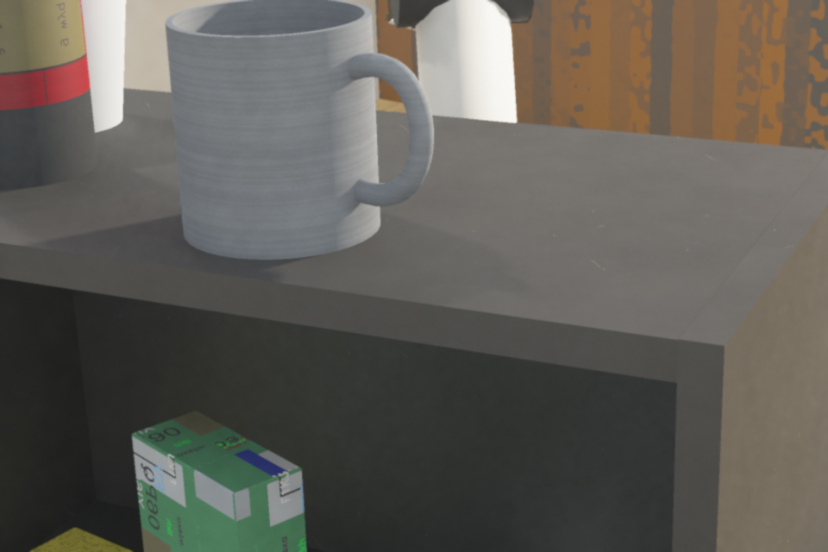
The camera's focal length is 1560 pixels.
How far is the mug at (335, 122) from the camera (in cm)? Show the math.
Actual size: about 11.2 cm
Edge pixels: (175, 137), (431, 114)
Size in pixels = sqrt((431 - 175)^2 + (137 - 114)^2) = 257 px
Depth = focal length * actual size / size in pixels = 1560 * 11.2 / 257 = 68.0 cm
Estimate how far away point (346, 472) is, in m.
0.983
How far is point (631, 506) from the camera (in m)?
0.901
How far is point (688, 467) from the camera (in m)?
0.578
